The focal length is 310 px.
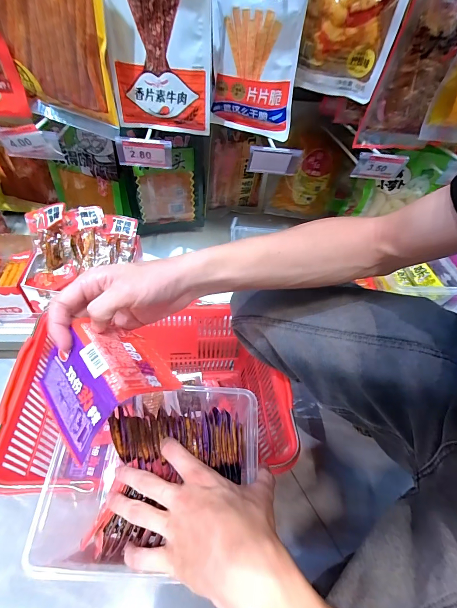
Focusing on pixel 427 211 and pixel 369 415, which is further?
pixel 369 415

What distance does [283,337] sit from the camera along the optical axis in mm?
435

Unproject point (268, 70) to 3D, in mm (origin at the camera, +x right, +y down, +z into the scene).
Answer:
(58, -335, 446)

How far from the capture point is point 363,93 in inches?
17.90

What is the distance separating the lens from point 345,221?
33.9cm

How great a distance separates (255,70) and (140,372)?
45.8 cm

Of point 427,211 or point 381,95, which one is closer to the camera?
point 427,211

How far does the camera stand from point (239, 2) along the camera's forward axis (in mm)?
409

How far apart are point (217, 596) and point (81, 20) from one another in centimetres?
58.2

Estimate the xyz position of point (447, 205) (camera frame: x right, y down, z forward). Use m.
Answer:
(0.189, -0.085, 0.270)

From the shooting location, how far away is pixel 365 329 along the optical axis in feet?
1.328

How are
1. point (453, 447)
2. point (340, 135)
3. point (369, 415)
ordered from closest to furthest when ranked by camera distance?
point (453, 447)
point (369, 415)
point (340, 135)

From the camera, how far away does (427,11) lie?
406 mm

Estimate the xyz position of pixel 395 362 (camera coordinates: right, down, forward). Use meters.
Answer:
(0.212, 0.074, 0.396)

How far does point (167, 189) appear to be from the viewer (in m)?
0.755

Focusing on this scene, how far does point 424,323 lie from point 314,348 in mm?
143

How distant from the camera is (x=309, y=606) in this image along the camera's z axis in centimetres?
18.1

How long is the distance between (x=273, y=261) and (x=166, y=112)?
0.326 meters

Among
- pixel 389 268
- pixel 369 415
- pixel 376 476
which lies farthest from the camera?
pixel 376 476

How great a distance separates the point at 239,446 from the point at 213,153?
68.8 centimetres

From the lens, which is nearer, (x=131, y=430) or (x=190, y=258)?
(x=190, y=258)

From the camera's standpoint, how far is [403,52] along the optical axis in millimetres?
438

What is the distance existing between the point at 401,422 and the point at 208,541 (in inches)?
11.66
